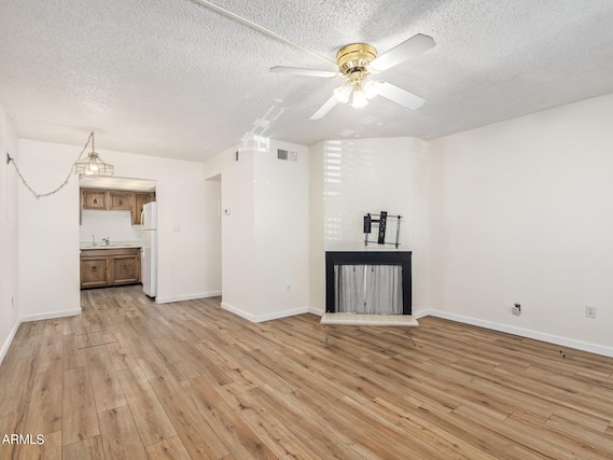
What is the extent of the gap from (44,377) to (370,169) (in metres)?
4.13

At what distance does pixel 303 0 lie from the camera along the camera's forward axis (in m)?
1.75

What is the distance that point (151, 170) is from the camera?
212 inches

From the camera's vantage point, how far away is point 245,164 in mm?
4544

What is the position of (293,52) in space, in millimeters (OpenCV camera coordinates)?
(-89, -1258, 2252)

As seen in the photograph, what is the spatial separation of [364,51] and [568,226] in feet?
9.41

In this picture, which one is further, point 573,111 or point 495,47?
point 573,111

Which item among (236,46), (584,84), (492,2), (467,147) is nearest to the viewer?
(492,2)

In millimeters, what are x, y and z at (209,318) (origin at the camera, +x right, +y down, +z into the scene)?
(-1367, 1249, 4537)

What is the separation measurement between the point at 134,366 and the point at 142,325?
1.39 metres

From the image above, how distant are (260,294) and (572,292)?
3611 millimetres

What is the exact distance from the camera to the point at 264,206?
4448 mm

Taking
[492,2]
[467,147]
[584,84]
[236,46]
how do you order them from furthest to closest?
1. [467,147]
2. [584,84]
3. [236,46]
4. [492,2]

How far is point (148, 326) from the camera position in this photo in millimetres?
4154

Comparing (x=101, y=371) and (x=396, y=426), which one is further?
(x=101, y=371)

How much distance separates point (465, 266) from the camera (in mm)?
4156

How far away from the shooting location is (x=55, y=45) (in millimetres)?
2199

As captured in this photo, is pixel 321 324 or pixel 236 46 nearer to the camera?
pixel 236 46

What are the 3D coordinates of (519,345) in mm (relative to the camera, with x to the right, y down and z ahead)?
(2281, 1229, 3345)

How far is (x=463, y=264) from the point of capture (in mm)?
4180

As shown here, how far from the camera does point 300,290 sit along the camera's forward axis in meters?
4.81

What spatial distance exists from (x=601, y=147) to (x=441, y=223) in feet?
6.06

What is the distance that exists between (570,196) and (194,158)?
211 inches
